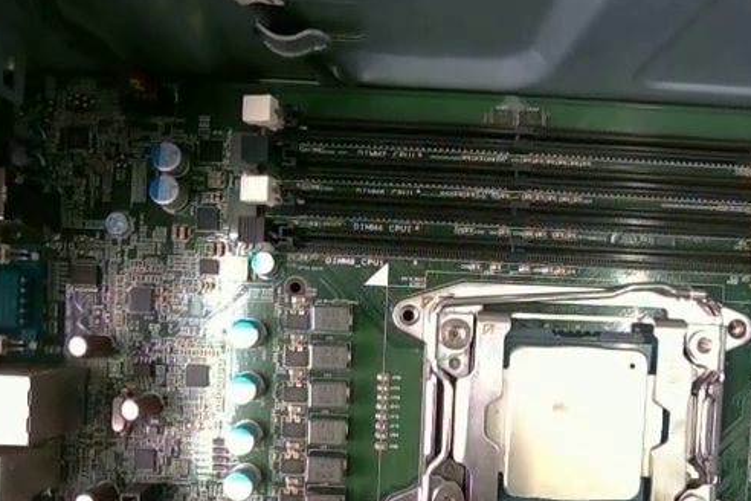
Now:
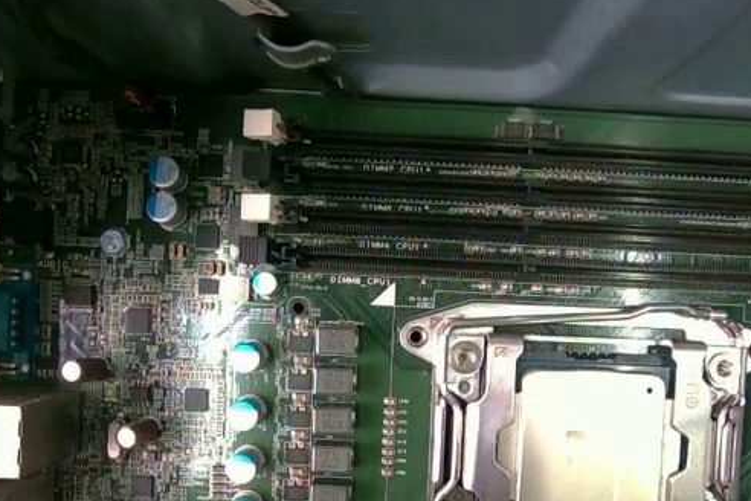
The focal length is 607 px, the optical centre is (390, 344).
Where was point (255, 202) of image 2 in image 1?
[254, 184]
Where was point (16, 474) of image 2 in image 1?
[25, 441]
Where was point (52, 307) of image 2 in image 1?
[59, 287]
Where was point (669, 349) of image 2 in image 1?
[651, 326]
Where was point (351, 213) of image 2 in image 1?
[347, 196]
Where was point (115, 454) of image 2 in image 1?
[119, 428]
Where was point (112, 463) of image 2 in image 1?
[116, 437]
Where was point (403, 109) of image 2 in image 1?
[396, 97]
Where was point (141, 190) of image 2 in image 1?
[144, 174]
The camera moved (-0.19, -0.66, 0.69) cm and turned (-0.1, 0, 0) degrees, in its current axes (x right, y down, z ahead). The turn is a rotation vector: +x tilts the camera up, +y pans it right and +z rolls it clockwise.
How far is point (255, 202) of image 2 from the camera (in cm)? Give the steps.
Match in image 1: (254, 184)
Lens distortion: small
With the camera's turn undone = (254, 184) rotated by (0.1, 0, 0) degrees = (254, 183)
Shift in y = 183 - 202 = -19 px
Pixels from centre = 183 - 344 = -161 px
Depth = (focal length * move down - pixels from centre * move ahead) / shift = (607 * (-0.66) - (-161) * 0.69) / (-19) = (-400.62 - (-111.09)) / (-19) = -289.53 / (-19) = 15.2 cm
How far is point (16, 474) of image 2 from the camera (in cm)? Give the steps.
Match in image 1: (25, 441)
Lens distortion: small
With the camera's turn undone = (25, 441) rotated by (0.1, 0, 0) degrees = (25, 440)
Shift in y = 440 - 474 = -34 px
Pixels from centre = 440 - 344 = 96 px
Depth = (focal length * move down - pixels from centre * move ahead) / shift = (607 * (-0.66) - 96 * 0.69) / (-34) = (-400.62 - 66.24) / (-34) = -466.86 / (-34) = 13.7 cm
